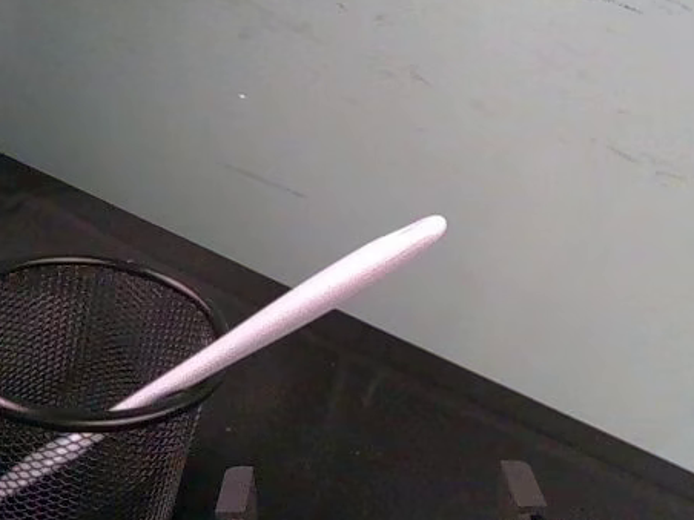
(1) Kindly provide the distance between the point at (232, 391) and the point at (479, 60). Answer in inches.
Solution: 18
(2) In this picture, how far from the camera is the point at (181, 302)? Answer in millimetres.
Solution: 232
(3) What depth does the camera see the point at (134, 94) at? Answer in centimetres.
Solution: 78
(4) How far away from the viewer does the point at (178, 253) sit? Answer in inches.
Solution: 17
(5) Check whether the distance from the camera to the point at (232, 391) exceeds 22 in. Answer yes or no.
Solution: No
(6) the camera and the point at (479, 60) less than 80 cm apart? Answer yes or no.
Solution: Yes
